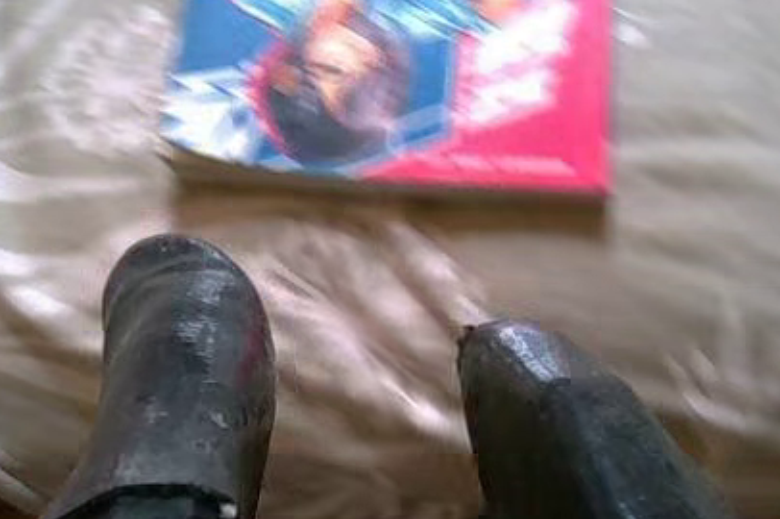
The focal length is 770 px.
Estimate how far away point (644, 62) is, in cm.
26.9
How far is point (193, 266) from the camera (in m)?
0.090
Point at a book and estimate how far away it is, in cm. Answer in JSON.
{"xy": [404, 20], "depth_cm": 27.5}
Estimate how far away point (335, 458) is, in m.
0.285
